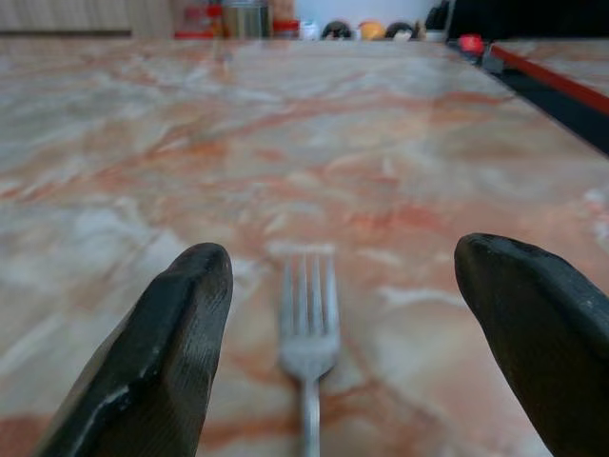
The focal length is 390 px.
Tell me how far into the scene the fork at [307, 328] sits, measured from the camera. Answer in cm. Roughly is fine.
16
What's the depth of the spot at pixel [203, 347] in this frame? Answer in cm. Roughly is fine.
7
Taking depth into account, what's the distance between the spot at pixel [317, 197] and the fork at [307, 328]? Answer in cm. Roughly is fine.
11
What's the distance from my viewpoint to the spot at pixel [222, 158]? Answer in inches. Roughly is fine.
12
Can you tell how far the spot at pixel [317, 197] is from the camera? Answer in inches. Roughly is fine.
10
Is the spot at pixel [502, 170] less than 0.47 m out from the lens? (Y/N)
Y
